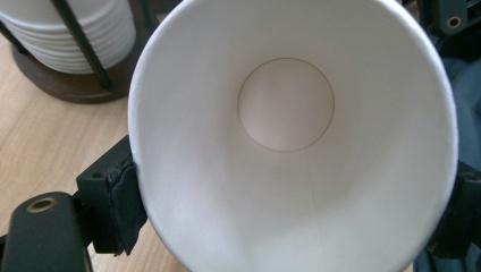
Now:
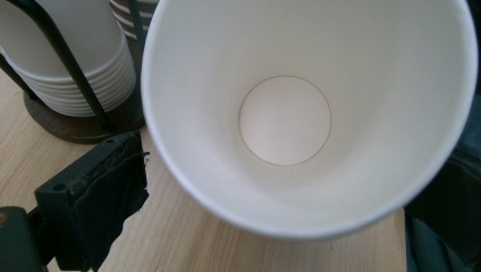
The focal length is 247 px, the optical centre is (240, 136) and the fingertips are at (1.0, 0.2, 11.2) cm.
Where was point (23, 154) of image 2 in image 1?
[17, 114]
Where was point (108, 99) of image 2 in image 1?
[106, 53]
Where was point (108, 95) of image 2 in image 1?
[106, 49]
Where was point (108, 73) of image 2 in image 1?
[106, 22]
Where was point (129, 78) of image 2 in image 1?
[130, 31]
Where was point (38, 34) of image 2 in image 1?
out of view
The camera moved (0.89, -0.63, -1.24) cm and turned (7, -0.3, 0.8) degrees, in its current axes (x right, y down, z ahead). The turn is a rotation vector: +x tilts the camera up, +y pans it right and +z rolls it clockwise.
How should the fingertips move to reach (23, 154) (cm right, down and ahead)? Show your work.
In image 1: (17, 114)
Lens distortion: small
Without the rotation = (17, 114) rotated by (-7, 0.3, -0.8) degrees = (20, 147)
Disparity in y = 147 − 154 = -7 px, too small to triangulate
Estimated depth ≈ 18.6 cm
Right of the camera ≈ -16.5 cm
Down from the camera ≈ 1.4 cm
From the fingertips = (right, down, depth) − fingertips = (-16.5, 1.4, 18.6) − (1.0, 0.2, 11.2) = (-17.5, 1.2, 7.4) cm
Between the fingers? no
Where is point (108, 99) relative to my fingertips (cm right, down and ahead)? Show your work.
In image 1: (106, 53)
Lens distortion: small
Without the rotation = (106, 53) rotated by (-7, 0.3, -0.8) degrees = (111, 87)
Disparity in y = 87 − 99 = -12 px
Pixels from centre = 87 − 136 = -49 px
Depth = (focal length × move down − pixels from centre × move ahead) ÷ disparity = (247 × (-0.63) − (-49) × (-1.24)) ÷ (-12) = (-155.61 − 60.76) ÷ (-12) = -216.37 ÷ (-12) = 18.0 cm
Right of the camera = (x − centre x) × depth ÷ focal length = (108 − 240) × 18.0 ÷ 247 = -9.6 cm
Down from the camera = (y − centre y) × depth ÷ focal length = (99 − 136) × 18.0 ÷ 247 = -2.7 cm
From the fingertips = (right, down, depth) − fingertips = (-9.6, -2.7, 18.0) − (1.0, 0.2, 11.2) = (-10.6, -2.9, 6.8) cm
Between the fingers? no
